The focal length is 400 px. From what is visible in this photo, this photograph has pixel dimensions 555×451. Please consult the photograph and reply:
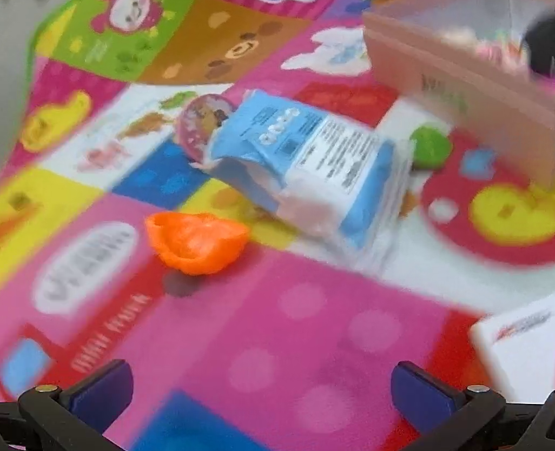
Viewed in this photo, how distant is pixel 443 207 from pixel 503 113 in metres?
0.070

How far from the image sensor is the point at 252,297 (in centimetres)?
21.2

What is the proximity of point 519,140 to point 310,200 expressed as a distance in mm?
134

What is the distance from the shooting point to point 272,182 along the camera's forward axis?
21.1cm

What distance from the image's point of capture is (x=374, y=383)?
0.516ft

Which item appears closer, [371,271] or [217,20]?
[371,271]

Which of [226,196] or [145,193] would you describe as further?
[145,193]

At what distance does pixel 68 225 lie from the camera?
0.309m

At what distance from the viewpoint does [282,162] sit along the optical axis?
20.5cm

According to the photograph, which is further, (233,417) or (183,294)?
(183,294)

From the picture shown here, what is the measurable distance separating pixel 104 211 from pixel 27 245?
0.261ft

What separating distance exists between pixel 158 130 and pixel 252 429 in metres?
0.334

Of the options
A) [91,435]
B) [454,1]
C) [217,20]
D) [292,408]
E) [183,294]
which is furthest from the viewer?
[217,20]

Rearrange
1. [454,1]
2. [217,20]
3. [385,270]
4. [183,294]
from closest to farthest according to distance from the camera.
[385,270]
[183,294]
[454,1]
[217,20]

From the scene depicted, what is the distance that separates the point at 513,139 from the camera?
211 mm

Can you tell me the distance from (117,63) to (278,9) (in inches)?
10.33

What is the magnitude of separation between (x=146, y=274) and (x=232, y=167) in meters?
0.088

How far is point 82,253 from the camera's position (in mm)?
275

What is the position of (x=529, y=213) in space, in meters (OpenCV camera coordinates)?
(0.143, -0.010, 0.197)

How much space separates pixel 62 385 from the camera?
19.2 cm

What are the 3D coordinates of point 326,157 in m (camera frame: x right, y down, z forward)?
(0.026, -0.036, 0.209)

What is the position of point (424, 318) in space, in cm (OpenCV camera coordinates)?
(6.8, 4.2, 17.3)

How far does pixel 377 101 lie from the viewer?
0.322 meters
